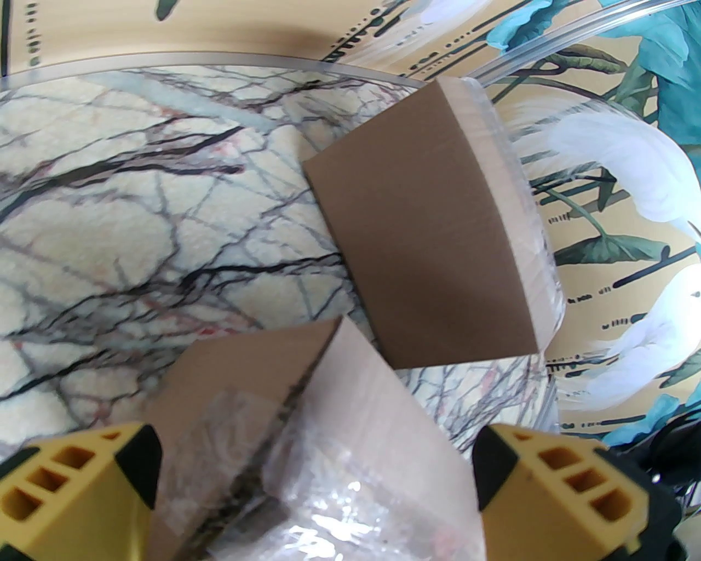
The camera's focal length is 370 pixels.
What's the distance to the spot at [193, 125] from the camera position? 29.1 cm
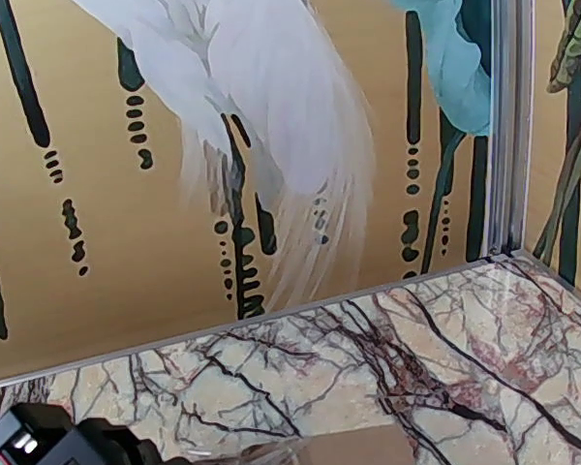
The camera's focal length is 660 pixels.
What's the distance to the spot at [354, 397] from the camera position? 51.4 cm
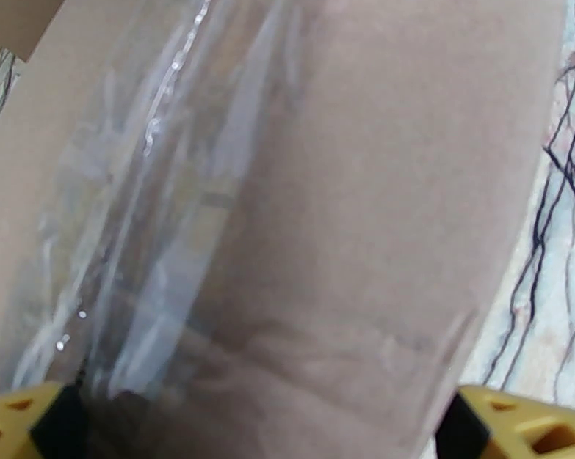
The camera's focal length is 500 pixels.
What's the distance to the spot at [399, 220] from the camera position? 7.6 cm
